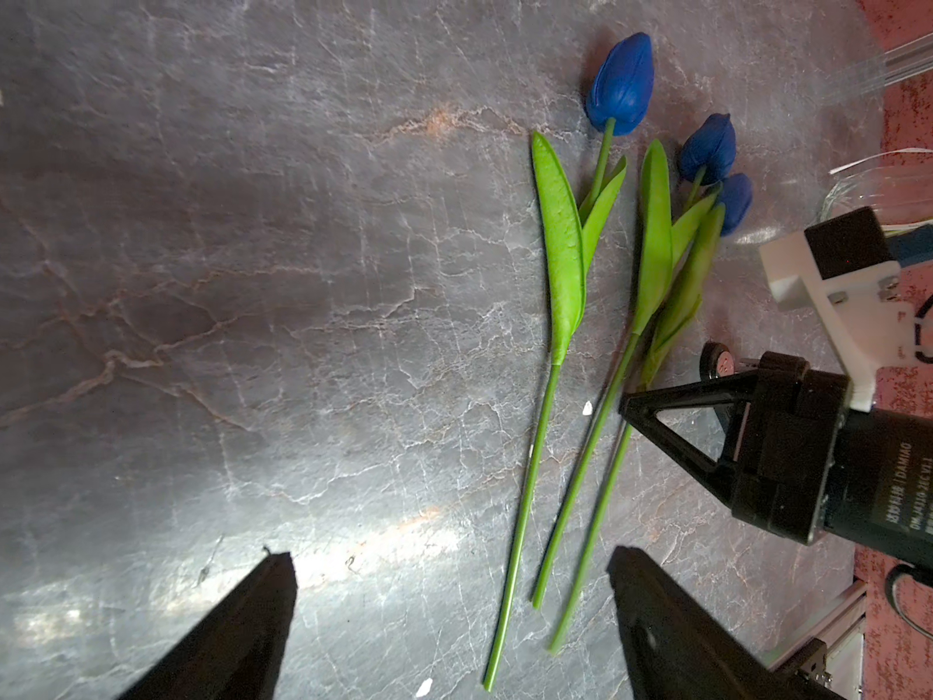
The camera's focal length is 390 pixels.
Quick check: fingertips to the blue tulip seen at (619, 93), along the approach axis, how far?
179 millimetres

In this wrist-cam shot, is the blue tulip seen at (619, 93) right of the fingers? Reply YES or NO.
YES

As the gripper's camera sees it, which way, up or down, to aim at the blue tulip seen at (619, 93)?
up

